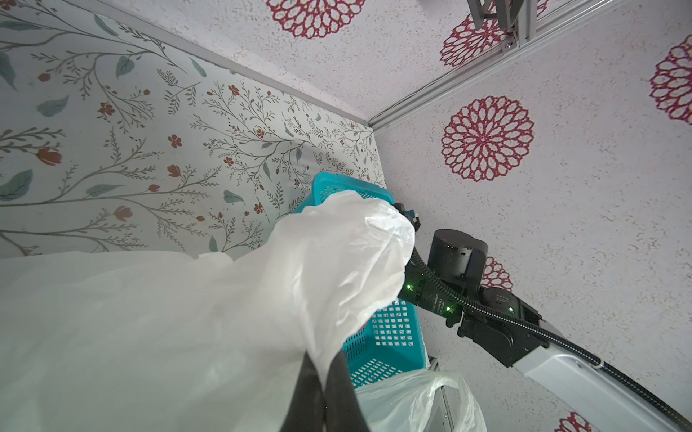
[INFO] the spot at <424, 59> depth: 60.0 centimeters
[INFO] the spot at <569, 413> depth: 55.6 centimeters
[INFO] the spot at <563, 400> depth: 28.0 centimeters
[INFO] the spot at <504, 334> depth: 30.0 centimeters
